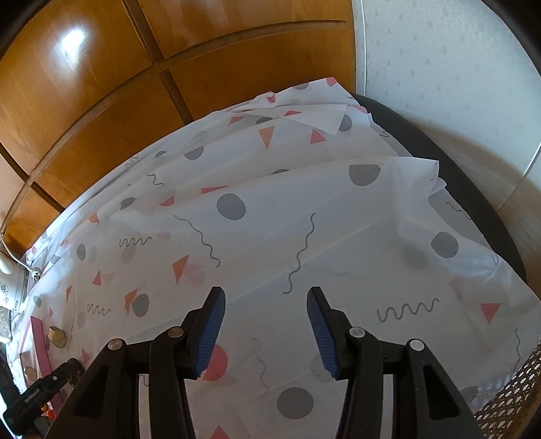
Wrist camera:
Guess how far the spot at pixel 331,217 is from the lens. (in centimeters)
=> 20.6 cm
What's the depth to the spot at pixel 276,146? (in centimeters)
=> 28.9 cm
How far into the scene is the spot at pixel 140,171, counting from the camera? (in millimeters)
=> 328 mm
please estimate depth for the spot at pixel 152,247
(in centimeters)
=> 24.9 cm
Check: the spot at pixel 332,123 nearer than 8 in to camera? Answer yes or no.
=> No
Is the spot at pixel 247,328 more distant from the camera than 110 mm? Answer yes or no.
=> Yes
